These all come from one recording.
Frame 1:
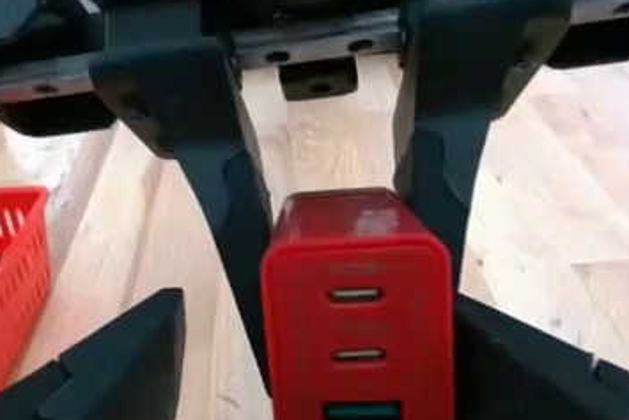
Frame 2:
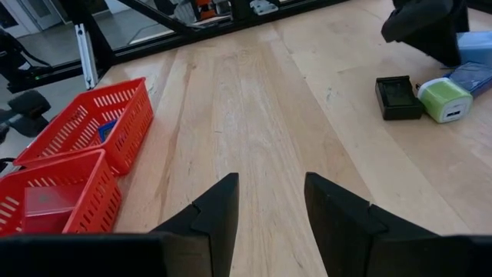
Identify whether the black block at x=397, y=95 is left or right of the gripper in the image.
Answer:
right
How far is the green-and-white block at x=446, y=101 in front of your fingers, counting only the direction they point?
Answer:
around 0.130 m
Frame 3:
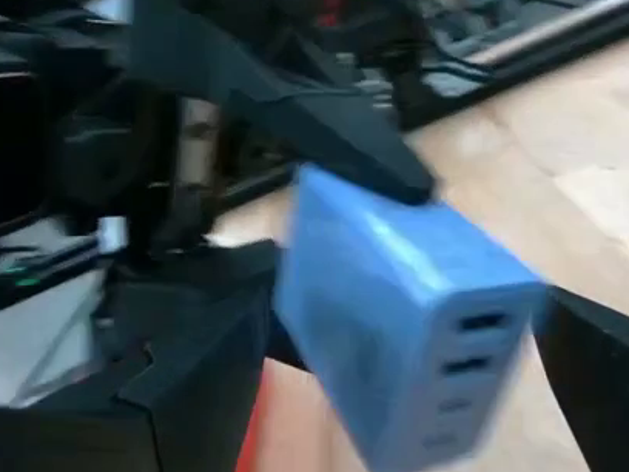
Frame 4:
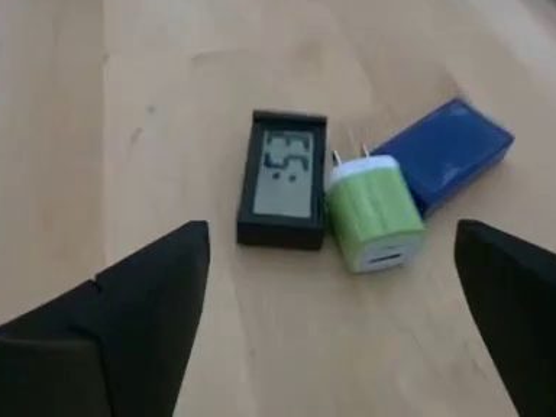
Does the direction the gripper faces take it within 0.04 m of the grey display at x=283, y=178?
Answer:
yes
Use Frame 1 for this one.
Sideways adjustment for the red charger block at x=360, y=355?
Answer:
right by 0.007 m
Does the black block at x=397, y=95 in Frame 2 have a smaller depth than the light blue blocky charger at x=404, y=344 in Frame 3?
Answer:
no
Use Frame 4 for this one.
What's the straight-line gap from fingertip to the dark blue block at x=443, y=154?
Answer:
around 0.111 m
